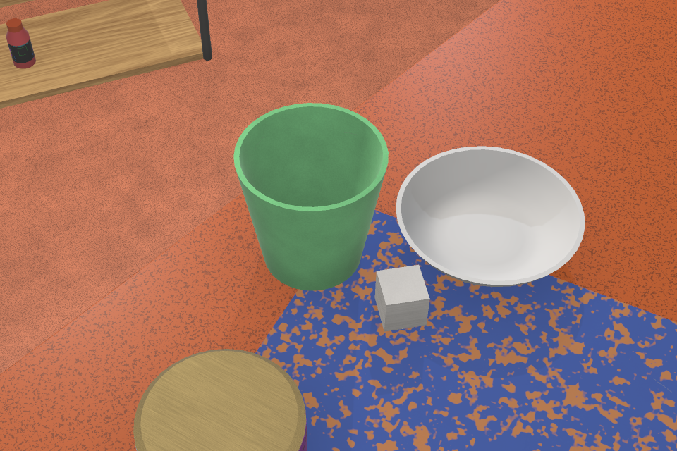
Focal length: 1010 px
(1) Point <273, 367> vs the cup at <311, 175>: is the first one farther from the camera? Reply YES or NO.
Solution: NO
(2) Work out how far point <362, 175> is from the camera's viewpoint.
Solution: approximately 589 mm
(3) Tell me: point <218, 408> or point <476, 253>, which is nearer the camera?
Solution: point <218, 408>
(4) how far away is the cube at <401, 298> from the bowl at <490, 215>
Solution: approximately 103 mm
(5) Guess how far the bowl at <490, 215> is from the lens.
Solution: approximately 630 mm
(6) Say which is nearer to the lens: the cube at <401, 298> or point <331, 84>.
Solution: the cube at <401, 298>
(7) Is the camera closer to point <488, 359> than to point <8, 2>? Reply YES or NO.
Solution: YES
